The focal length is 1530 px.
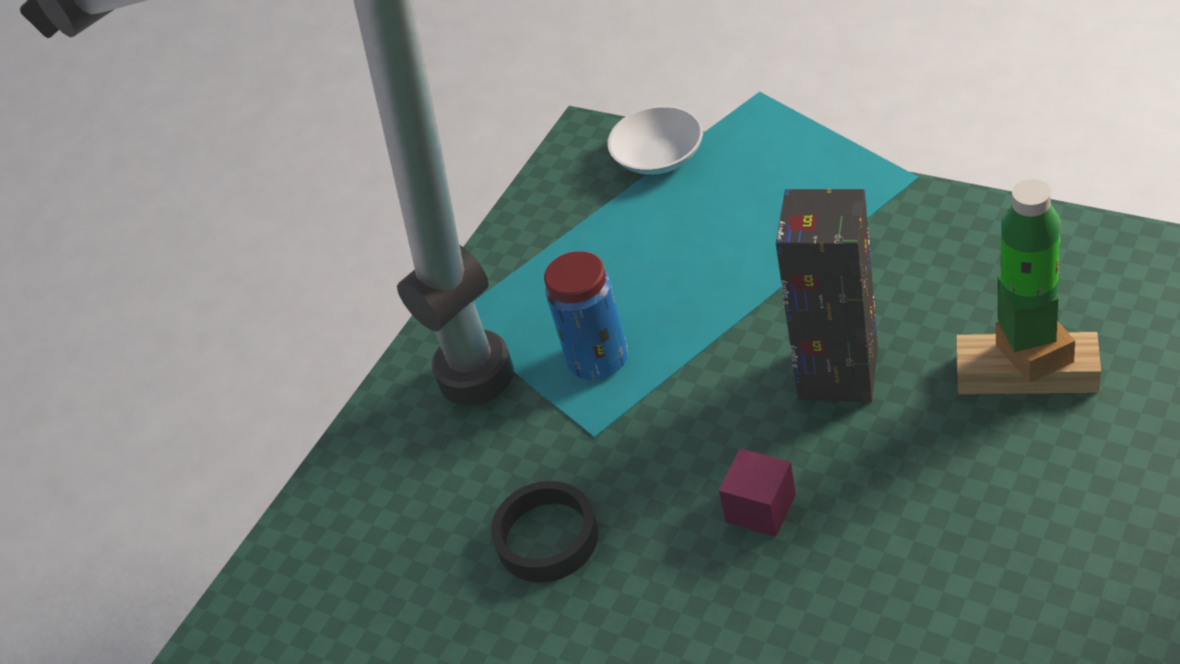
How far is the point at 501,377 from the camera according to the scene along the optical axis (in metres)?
1.490

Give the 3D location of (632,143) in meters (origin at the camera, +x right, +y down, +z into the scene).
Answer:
(0.048, -0.210, 1.710)

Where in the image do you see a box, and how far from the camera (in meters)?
(828, 293), 1.315 meters

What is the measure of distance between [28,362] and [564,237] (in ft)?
4.417

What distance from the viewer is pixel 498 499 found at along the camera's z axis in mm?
1419

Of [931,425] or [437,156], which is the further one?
[931,425]

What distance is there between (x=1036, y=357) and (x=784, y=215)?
25.6 centimetres

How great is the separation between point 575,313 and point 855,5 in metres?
1.613

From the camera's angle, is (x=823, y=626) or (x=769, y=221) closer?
(x=823, y=626)

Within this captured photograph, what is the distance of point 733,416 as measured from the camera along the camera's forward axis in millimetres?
1432

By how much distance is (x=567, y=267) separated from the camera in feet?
4.676

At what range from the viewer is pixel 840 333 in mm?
1349

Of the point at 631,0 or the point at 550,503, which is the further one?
the point at 631,0

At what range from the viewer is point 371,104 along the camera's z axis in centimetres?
291.0

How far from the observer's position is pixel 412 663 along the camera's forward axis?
1316 mm

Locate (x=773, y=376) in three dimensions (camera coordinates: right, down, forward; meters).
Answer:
(0.175, 0.042, 1.455)

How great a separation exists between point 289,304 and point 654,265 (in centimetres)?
114.5

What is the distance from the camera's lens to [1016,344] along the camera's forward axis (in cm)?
133.7

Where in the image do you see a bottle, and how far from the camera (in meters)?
(1030, 246), 1.249 meters
